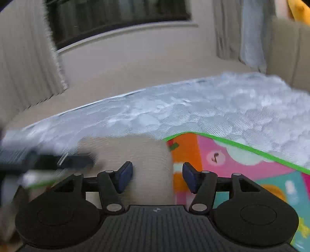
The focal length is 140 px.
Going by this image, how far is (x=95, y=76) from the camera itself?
1.159 m

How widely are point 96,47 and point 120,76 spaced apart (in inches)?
15.27

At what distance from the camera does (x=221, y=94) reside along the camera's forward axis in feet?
1.263

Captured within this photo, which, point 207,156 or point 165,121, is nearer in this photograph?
point 207,156

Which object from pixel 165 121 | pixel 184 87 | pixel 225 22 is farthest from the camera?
pixel 225 22

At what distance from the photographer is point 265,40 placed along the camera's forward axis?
0.814 metres

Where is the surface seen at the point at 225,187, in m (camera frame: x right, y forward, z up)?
(0.046, 0.084, -0.038)

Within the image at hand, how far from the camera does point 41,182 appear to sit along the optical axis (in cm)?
21.1

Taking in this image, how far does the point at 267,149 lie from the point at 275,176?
0.225 feet

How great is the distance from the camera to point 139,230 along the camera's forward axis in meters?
0.044

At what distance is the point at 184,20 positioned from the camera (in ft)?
3.354

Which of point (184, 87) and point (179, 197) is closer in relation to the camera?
point (179, 197)

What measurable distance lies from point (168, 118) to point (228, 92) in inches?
8.63

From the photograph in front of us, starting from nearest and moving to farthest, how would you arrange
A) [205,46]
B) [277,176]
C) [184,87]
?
[277,176] < [184,87] < [205,46]

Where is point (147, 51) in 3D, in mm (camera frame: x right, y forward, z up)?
(-76, 1132, 703)

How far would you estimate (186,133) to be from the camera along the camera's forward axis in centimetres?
27.2

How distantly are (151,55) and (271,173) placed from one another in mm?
1257

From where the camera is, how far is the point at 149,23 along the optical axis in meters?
0.985

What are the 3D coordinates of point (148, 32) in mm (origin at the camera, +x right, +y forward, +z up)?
(-73, 1028, 843)

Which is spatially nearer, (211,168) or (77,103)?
(211,168)

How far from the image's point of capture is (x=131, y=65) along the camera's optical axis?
118.4 centimetres

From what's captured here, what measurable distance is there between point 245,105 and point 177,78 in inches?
22.95

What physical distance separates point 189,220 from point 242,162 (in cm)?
19.7
